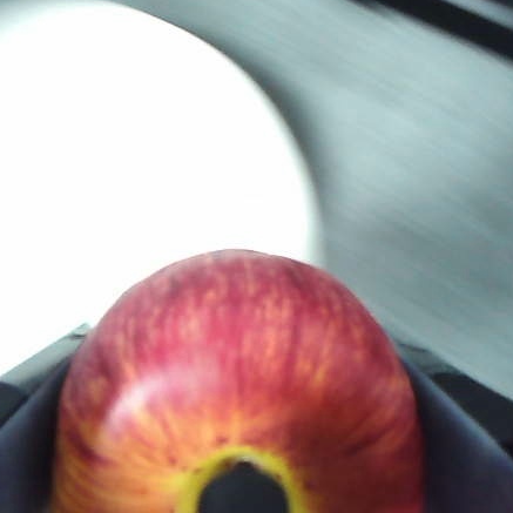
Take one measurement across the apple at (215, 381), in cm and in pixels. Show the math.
Real size ~ 5.9 cm
Endpoints: (65, 381), (409, 381)
Size in pixels = 409 - 65 = 344 px
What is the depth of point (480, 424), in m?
0.084
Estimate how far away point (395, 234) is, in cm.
21.2
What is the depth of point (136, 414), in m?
0.078
